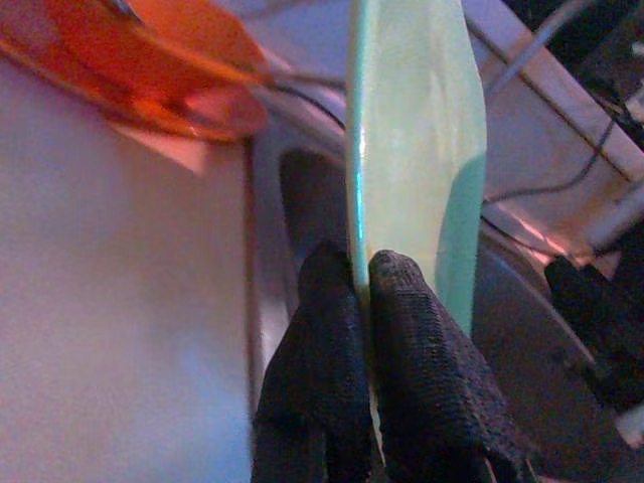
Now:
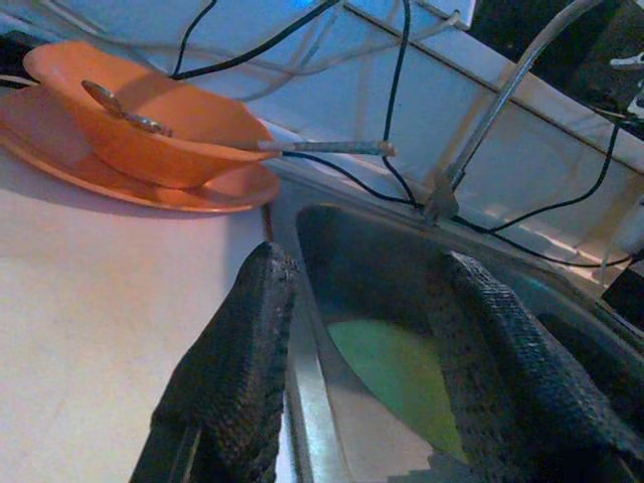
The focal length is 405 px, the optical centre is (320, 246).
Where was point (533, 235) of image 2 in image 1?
[508, 217]
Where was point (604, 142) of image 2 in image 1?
[596, 135]
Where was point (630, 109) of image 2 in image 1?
[628, 106]
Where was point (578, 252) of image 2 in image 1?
[545, 239]
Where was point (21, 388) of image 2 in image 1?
out of view
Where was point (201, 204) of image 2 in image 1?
[180, 123]
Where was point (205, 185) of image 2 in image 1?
[187, 103]
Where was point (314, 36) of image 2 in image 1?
out of view
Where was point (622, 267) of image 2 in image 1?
[581, 260]
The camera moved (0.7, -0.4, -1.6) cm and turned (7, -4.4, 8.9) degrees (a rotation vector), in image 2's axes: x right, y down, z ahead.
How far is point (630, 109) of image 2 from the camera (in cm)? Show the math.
Same point in image 1: (628, 106)
Lens distortion: too large to triangulate
Depth by eye ≈ 60.7 cm
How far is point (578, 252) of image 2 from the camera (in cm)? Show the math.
Same point in image 1: (545, 239)
Lens distortion: small
Corrected for the turn = (545, 239) rotated by (-7, 4.4, -8.9) degrees = (587, 250)
Parallax in x = 587 - 578 = 9 px, too small to triangulate
Depth by eye ≈ 74.8 cm
